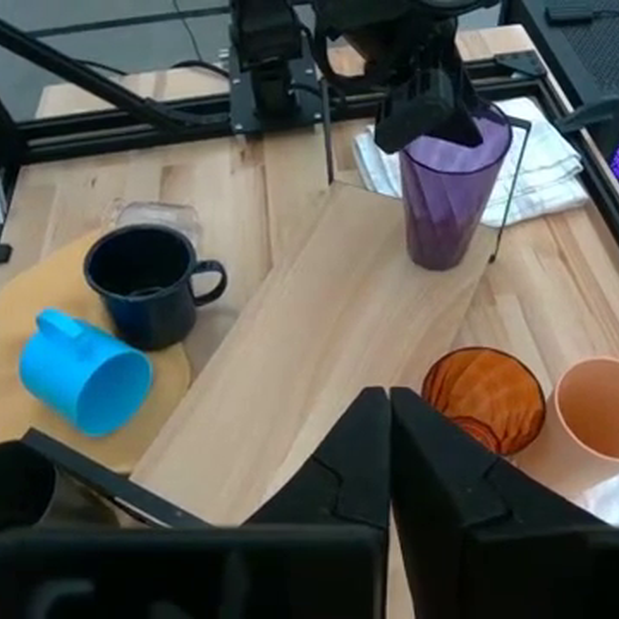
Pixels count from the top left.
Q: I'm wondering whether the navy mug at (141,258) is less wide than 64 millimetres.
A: no
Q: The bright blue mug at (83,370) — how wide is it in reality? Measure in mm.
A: 78 millimetres
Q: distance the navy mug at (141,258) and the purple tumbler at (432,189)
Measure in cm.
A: 30.3 centimetres
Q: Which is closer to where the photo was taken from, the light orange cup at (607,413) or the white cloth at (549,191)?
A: the light orange cup
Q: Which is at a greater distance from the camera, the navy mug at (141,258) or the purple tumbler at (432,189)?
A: the navy mug
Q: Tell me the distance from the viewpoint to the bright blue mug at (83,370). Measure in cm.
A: 46.8 centimetres
